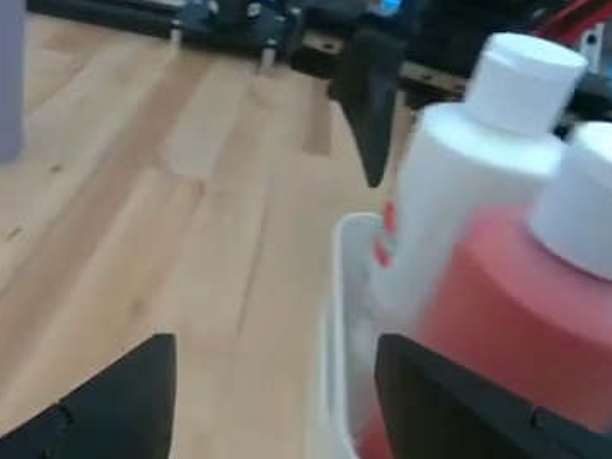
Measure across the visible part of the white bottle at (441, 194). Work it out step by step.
True span ≈ 9.3 cm
Edge pixels: (370, 274), (569, 52)
Span in pixels = sqrt((569 - 370)^2 + (274 - 52)^2) = 298 px
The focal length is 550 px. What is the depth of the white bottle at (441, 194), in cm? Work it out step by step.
Distance from the camera = focal length * true span / span in pixels = 550 * 9.3 / 298 = 17.2 cm
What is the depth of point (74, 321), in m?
0.276
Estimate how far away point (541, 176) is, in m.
0.161
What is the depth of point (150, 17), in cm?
64.1
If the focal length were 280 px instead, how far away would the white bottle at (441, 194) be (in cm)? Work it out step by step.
Distance from the camera = focal length * true span / span in pixels = 280 * 9.3 / 298 = 8.7 cm
